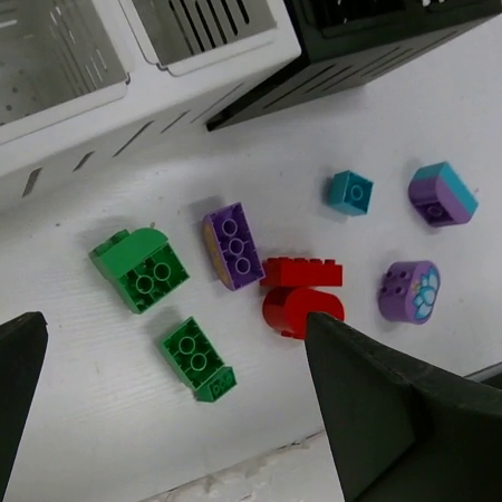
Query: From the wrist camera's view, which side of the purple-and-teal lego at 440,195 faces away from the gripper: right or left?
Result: Right
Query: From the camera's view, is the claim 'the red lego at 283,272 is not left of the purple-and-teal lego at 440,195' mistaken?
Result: Yes
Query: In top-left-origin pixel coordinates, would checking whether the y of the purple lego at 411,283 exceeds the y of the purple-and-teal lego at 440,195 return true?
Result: Yes
